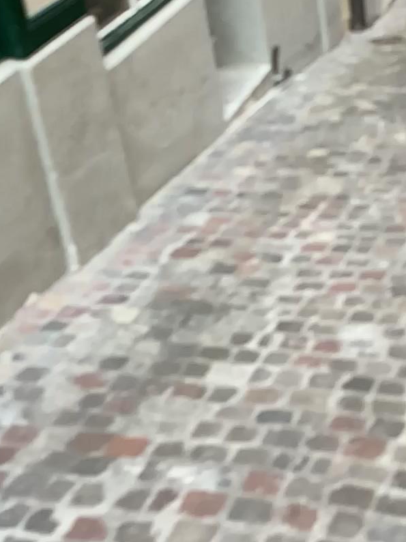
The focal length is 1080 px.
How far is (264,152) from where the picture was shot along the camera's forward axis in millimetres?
4911

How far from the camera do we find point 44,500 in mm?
2602

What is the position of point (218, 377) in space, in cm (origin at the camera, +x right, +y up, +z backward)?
(4, -30, -307)

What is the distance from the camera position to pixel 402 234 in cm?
388

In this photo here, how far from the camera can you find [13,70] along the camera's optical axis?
3.45m

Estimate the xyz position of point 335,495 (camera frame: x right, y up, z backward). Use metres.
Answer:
(0.31, -0.51, -2.51)

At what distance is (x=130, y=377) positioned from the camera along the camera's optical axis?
3.12 metres

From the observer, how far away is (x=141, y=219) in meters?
4.28

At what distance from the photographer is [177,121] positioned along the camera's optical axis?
189 inches

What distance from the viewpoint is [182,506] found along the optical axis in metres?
2.53

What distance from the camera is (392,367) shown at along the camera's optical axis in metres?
3.02
